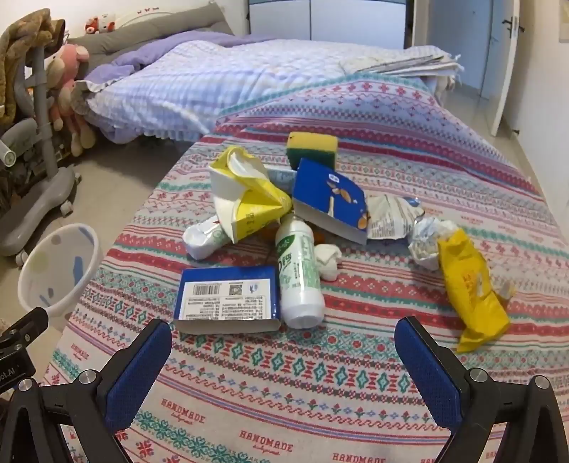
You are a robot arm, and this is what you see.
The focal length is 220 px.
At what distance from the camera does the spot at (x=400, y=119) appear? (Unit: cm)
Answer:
33.6cm
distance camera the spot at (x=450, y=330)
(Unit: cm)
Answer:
19.9cm
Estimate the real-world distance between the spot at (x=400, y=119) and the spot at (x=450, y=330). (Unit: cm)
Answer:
33.1cm
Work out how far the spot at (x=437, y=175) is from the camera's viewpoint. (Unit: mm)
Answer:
353mm
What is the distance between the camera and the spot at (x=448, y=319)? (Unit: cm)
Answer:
20.8cm
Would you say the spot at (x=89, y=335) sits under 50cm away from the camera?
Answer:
yes
